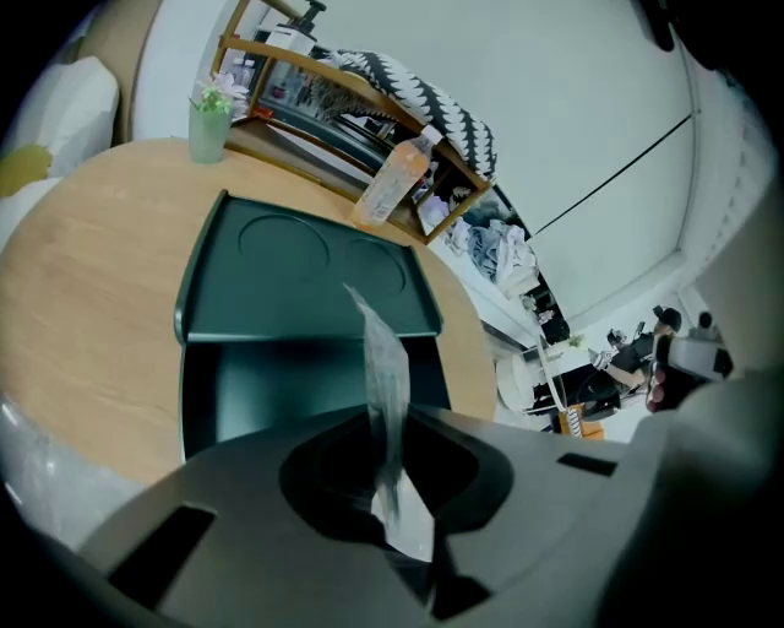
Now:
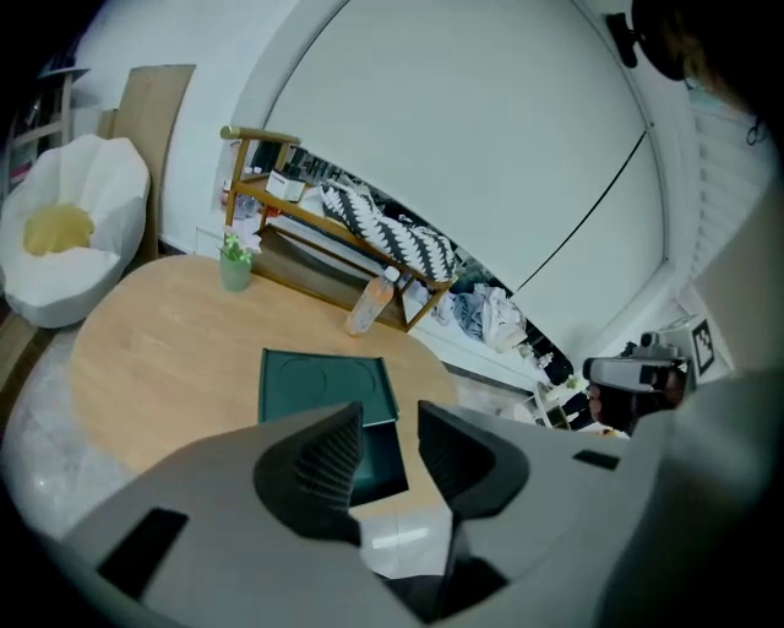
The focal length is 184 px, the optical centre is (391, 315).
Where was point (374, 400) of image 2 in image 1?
[404, 302]
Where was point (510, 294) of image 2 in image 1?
[527, 236]
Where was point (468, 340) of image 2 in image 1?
[479, 278]
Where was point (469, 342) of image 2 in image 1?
[480, 281]
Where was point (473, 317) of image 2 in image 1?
[487, 253]
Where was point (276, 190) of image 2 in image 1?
[278, 42]
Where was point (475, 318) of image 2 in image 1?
[490, 254]
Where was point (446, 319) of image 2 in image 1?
[460, 249]
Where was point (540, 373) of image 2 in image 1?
[539, 328]
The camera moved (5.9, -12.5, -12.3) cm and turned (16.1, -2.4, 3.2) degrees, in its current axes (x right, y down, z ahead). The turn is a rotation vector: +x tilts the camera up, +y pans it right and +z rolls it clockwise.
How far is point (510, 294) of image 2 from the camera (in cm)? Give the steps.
In image 1: (527, 236)
Lens distortion: too large to triangulate
Depth by eye ≈ 124.5 cm
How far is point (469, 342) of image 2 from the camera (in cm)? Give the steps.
In image 1: (480, 281)
Lens distortion: small
Corrected for the turn = (480, 281) rotated by (-16.1, 2.4, -3.2) degrees = (488, 328)
Shift in x = 488 - 469 = 19 px
Pixels from centre = 488 - 391 = 97 px
Depth = (focal length · move right - pixels from centre · move ahead) / shift = (184 · 5.9 - 97 · (-12.3)) / 19 = (1085.6 - (-1193.1)) / 19 = 2278.7 / 19 = 119.9 cm
